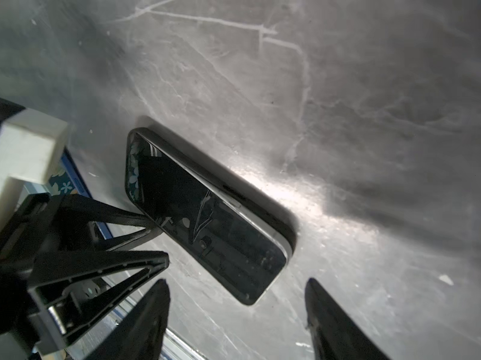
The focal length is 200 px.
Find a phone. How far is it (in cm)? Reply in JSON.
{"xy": [224, 231], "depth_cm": 14.9}
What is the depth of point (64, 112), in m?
0.214
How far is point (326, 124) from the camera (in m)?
0.103
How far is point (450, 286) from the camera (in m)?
0.101
